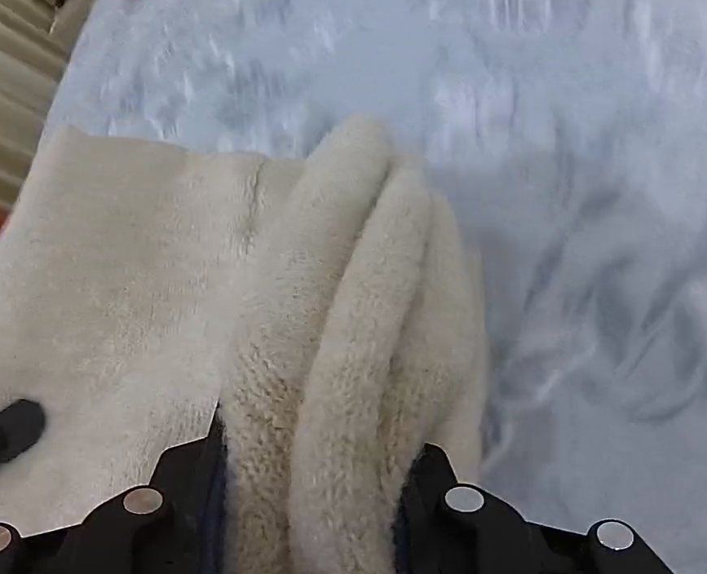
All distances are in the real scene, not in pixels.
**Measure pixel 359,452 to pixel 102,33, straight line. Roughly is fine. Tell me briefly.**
Straight-line distance, pixel 359,452 to pixel 102,33: 118cm.

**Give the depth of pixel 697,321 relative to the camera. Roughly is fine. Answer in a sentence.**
Pixel 697,321 appears at a camera distance of 20cm.

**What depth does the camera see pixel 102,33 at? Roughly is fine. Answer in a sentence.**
From the lens, pixel 102,33 is about 93cm away.

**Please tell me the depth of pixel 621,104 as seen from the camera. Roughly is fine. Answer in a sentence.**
From the lens, pixel 621,104 is about 25cm away.

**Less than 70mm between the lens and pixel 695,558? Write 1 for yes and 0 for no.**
0

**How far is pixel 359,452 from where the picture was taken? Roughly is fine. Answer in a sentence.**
Pixel 359,452 appears at a camera distance of 9cm.

